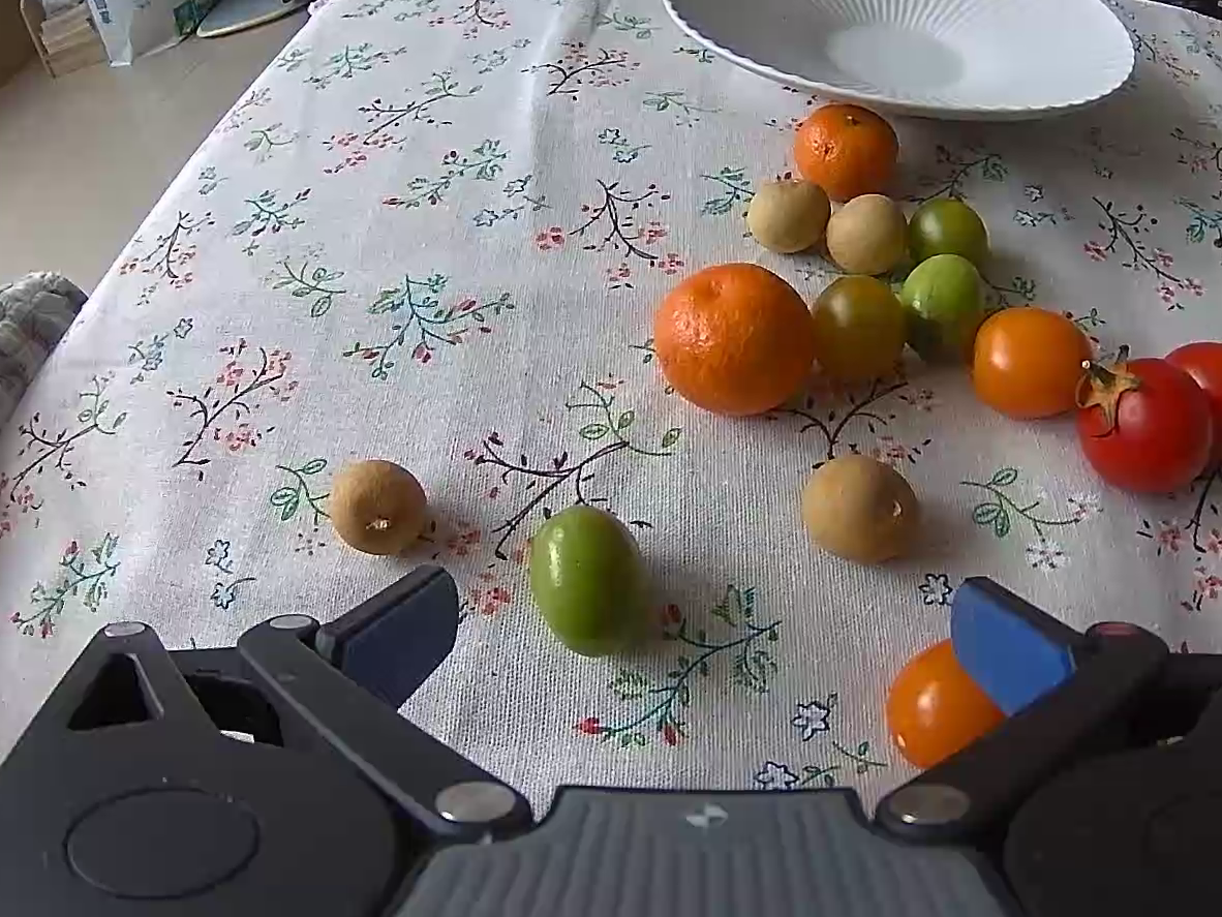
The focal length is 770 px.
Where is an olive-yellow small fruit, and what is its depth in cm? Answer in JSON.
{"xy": [788, 214], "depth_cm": 24.4}
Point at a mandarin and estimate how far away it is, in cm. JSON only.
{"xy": [736, 331], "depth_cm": 19.4}
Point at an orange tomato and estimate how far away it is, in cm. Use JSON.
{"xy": [1029, 354], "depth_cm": 20.0}
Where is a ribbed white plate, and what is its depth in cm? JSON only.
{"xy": [868, 8], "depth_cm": 34.7}
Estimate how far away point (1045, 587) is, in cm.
18.3
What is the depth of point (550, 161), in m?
0.287
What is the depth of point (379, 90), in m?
0.332
